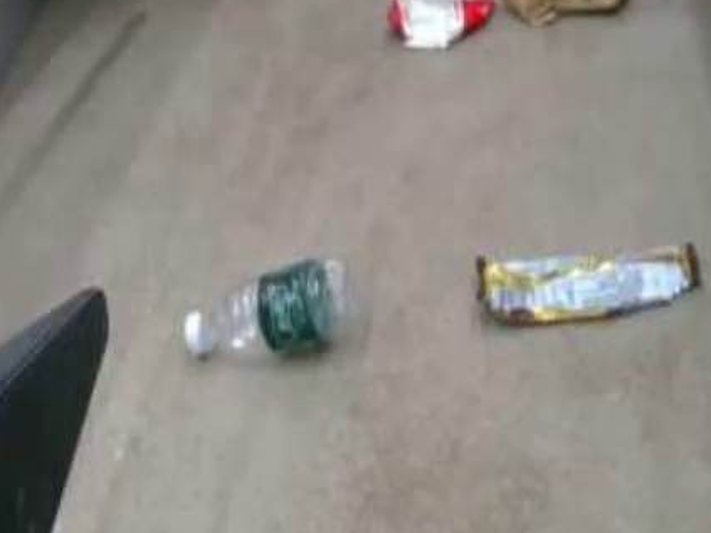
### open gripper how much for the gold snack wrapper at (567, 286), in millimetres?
approximately 55 mm

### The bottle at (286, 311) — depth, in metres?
approximately 0.77 m

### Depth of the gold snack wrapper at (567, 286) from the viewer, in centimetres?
approximately 78 cm

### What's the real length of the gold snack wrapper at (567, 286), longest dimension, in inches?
approximately 8 in

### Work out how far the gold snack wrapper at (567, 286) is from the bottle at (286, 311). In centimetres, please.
approximately 26 cm

